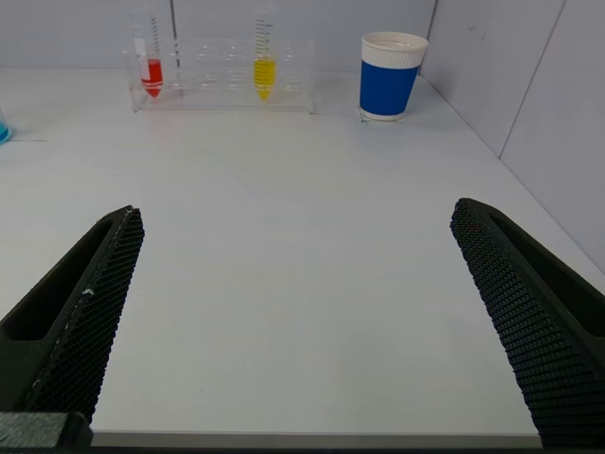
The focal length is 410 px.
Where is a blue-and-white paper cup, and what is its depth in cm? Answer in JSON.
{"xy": [392, 51], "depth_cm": 46.1}
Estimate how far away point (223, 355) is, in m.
0.25
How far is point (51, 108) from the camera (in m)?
0.54
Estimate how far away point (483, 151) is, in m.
0.47
